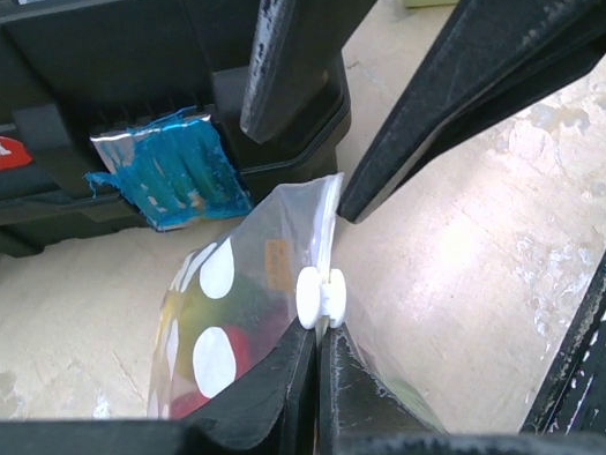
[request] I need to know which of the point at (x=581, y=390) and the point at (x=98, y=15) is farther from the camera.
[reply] the point at (x=581, y=390)
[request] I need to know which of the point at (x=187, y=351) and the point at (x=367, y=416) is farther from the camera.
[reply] the point at (x=187, y=351)
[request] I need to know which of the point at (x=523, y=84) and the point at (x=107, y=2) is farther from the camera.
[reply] the point at (x=107, y=2)
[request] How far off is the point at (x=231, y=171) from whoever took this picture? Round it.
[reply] about 29 centimetres
